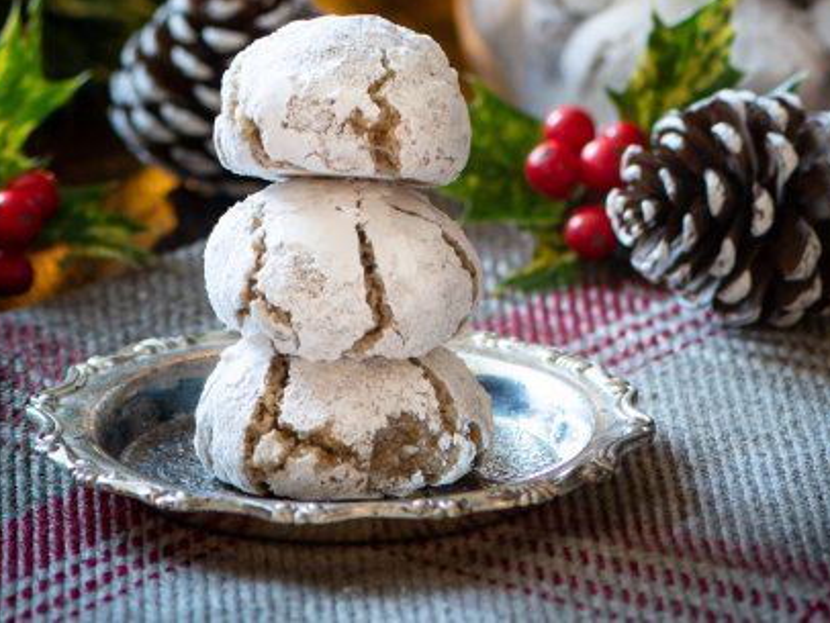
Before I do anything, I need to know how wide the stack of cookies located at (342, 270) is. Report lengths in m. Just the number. 0.043
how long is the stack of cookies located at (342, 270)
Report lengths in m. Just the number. 0.076
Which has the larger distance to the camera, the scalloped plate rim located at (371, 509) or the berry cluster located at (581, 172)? berry cluster
